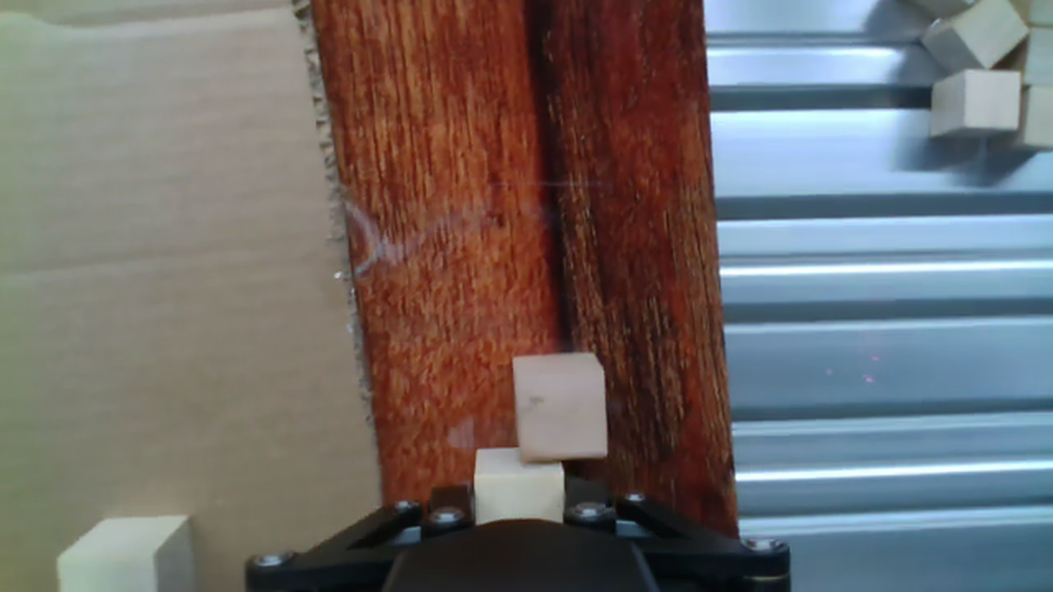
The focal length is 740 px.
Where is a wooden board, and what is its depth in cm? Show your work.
Position in the image: (520, 106)
Endpoints: (356, 278), (714, 254)
Apparent size = sqrt((714 - 356)**2 + (278 - 254)**2) = 359 px
True size ~ 13.1 cm
Depth = focal length * true size / apparent size = 740 * 13.1 / 359 = 27.0 cm
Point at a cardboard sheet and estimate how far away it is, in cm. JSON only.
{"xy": [185, 408], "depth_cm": 26.2}
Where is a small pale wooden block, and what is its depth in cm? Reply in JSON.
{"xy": [134, 556], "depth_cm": 23.6}
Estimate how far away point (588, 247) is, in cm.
27.1
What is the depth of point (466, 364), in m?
0.274
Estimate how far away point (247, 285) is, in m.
0.259
